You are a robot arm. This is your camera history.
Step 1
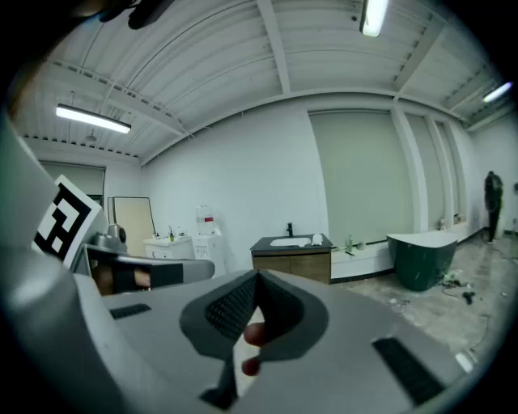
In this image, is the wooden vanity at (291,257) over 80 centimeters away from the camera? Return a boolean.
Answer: true
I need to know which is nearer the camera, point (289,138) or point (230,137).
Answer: point (289,138)
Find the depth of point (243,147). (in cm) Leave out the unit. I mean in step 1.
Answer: 164
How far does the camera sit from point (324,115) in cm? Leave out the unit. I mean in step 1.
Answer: 147
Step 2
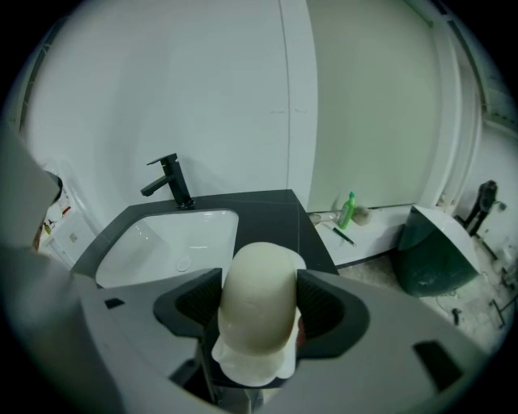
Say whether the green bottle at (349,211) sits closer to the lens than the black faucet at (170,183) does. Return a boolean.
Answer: false
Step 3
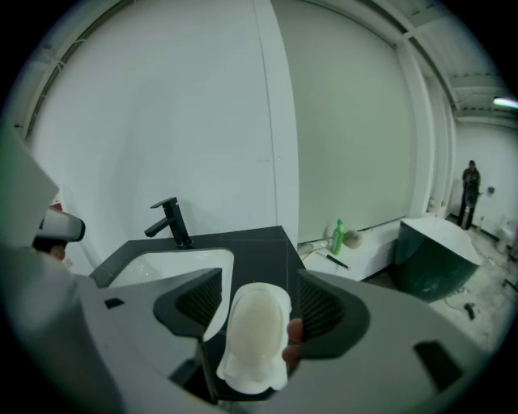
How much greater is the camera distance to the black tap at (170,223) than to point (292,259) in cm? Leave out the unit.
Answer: 6
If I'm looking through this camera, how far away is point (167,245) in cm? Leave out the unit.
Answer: 41
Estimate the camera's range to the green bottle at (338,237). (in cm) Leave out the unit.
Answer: 65
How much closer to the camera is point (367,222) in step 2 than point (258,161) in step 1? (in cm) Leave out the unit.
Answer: 95
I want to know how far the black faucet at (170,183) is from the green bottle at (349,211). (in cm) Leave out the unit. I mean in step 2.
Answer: 84
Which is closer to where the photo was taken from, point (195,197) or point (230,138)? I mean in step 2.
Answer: point (230,138)
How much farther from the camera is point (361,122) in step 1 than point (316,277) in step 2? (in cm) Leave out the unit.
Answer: 125
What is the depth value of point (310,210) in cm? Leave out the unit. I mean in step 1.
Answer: 143
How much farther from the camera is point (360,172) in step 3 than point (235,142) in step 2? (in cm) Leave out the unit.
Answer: 31
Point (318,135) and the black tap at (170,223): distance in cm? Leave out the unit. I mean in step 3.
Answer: 78
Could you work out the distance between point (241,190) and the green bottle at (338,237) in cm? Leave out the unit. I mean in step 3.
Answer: 62
